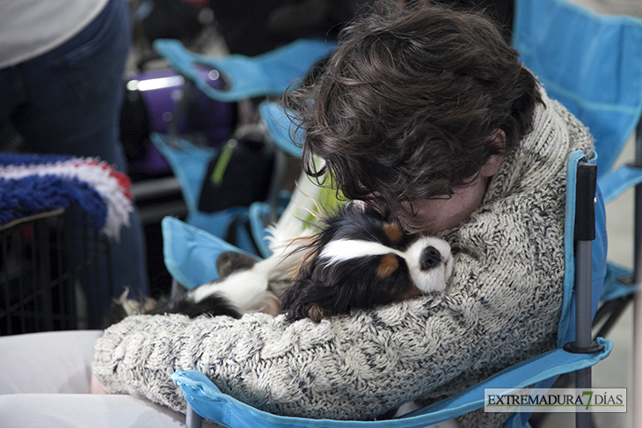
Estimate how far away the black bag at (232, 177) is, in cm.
480.9
